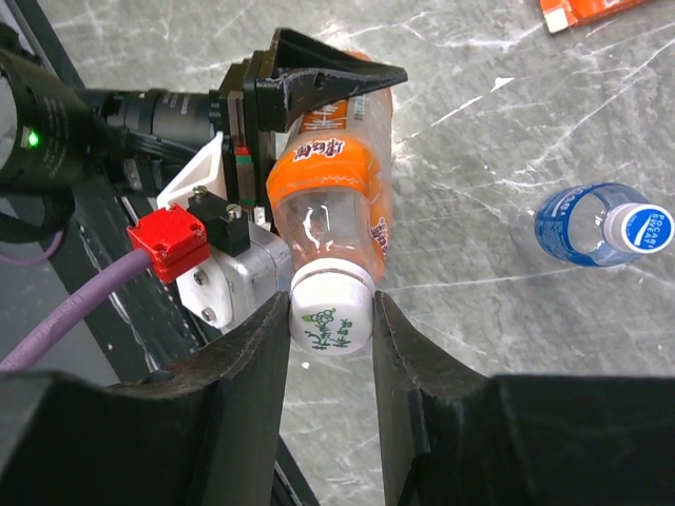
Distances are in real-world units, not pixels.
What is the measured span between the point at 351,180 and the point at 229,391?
105mm

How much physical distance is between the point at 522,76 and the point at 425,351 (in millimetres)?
441

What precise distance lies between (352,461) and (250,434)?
46.2cm

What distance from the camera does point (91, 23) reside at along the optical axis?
488mm

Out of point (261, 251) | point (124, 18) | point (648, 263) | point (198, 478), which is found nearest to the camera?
point (198, 478)

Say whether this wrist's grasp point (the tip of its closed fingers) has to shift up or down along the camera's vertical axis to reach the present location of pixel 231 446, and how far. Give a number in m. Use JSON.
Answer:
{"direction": "down", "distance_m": 0.018}

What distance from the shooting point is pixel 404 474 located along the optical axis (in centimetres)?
6.9

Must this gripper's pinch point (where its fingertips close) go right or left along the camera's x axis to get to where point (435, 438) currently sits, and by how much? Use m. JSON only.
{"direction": "right", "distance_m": 0.017}

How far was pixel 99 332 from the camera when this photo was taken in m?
0.52

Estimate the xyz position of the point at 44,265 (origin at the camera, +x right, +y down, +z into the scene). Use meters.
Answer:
(-0.379, 0.018, 0.518)

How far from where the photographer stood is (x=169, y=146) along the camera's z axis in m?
0.20

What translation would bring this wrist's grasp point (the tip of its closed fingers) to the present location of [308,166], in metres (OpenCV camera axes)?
(-0.009, -0.052, 0.016)

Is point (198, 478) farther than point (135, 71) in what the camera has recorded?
No

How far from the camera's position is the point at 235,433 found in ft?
0.26

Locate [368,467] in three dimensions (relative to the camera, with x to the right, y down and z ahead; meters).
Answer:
(0.028, 0.261, 0.496)

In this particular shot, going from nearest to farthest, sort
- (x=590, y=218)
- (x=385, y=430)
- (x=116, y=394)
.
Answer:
(x=116, y=394) < (x=385, y=430) < (x=590, y=218)

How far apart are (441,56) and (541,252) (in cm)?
24.0

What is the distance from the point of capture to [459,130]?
45.1 cm

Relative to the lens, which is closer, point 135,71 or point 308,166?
point 308,166

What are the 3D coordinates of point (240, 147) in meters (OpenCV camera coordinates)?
(-0.046, -0.045, 0.181)

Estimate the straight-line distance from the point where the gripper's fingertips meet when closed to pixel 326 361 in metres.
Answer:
0.36

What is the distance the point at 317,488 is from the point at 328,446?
0.189ft

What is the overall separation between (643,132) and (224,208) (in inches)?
18.53

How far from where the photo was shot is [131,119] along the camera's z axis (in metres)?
0.20

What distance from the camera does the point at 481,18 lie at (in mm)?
439

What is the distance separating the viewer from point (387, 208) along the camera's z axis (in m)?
0.19

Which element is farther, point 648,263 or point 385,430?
point 648,263
